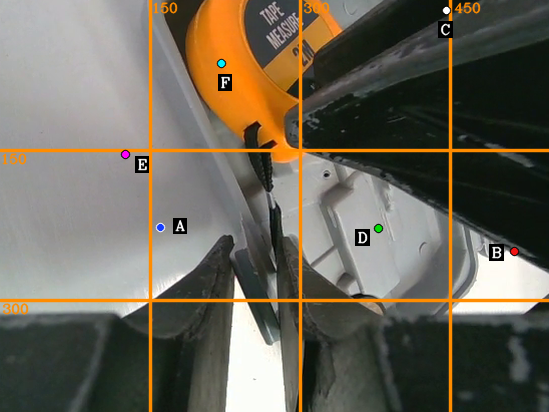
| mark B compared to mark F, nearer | Mark B |
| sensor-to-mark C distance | 9.3 cm |
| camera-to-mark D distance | 18.7 cm |
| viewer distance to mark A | 14.6 cm |
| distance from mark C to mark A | 11.3 cm |
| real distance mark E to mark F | 4.8 cm |
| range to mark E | 13.5 cm |
